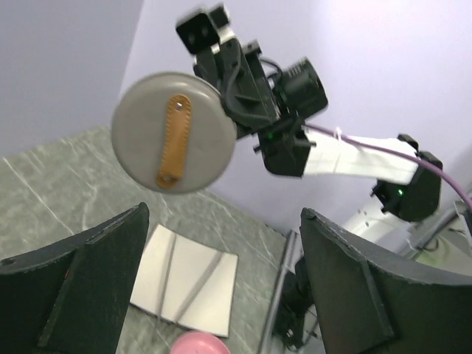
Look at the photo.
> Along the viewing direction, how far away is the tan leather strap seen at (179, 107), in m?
0.229
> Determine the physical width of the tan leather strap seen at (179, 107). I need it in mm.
17
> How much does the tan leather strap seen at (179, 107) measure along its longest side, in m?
0.082
